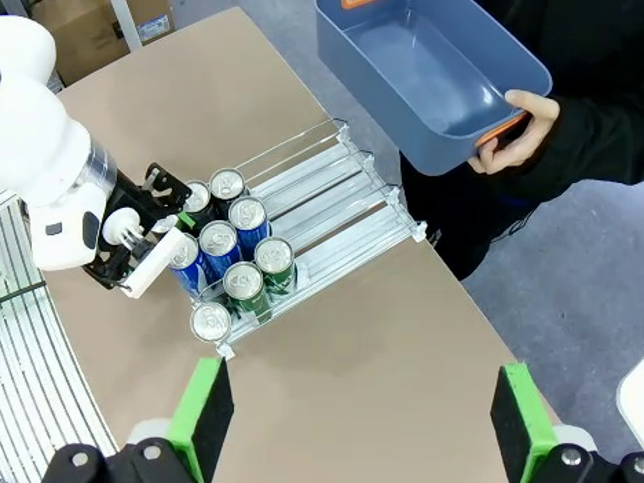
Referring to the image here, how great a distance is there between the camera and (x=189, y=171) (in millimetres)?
855

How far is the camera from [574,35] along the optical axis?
54.3 centimetres

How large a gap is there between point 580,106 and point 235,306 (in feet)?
1.740

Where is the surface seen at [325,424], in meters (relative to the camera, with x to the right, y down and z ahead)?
(0.003, 0.268, 0.692)

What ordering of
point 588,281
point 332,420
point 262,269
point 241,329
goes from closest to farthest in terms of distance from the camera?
point 262,269, point 332,420, point 241,329, point 588,281

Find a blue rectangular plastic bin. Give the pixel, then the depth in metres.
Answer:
(424,58), 0.641 metres

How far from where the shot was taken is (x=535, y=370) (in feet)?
5.298

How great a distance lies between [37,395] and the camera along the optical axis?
820 millimetres

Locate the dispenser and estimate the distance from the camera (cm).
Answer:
[315, 202], 82.7 cm

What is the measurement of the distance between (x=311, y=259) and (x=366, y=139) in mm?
1240

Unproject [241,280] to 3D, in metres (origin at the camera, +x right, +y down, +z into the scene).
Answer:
(-0.104, 0.050, 0.631)

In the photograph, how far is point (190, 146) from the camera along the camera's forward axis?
2.876 feet

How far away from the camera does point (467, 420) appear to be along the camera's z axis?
0.691 metres

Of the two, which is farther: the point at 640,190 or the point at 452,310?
the point at 640,190

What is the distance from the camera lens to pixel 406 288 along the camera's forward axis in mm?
773

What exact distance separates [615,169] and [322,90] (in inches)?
62.77

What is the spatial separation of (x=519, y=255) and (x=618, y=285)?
456 millimetres

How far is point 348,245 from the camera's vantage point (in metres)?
0.797

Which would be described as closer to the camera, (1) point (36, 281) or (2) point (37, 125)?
(2) point (37, 125)
